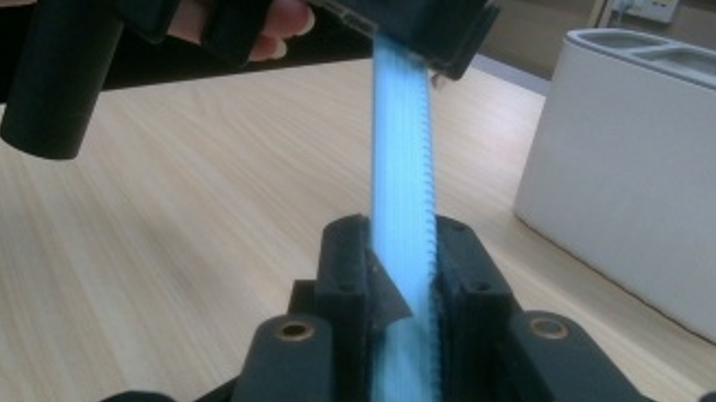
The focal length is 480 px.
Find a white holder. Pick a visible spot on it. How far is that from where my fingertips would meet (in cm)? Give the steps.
Where the fingertips would meet: pixel (388, 250), depth ≈ 11.2 cm
White holder: pixel (675, 180), depth ≈ 21.7 cm
Forward = object depth − fingertip depth = 21.7 − 11.2 = 10.5 cm
Right of the fingertips ≈ 14.1 cm
Down from the fingertips ≈ -2.6 cm
Straight-line distance = √(forward² + right² + down²) = √(10.5² + 14.1² + (-2.6)²) = 17.8 cm
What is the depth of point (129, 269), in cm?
23.2
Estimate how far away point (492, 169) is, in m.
0.360
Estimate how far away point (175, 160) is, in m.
0.322
